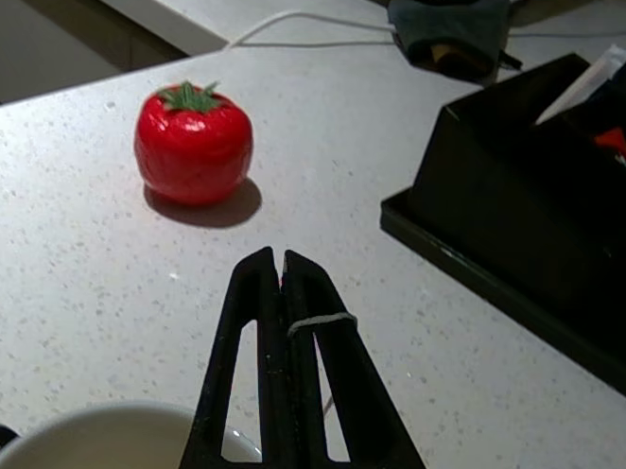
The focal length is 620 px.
Question: Must the red tomato-shaped ornament go left or right to be in the horizontal centre of the picture?
[a] right [b] left
Answer: a

Question: Is the red tomato-shaped ornament narrow enough for the robot's fingers, which open to 0.045 meters?
[a] Yes [b] No
Answer: b

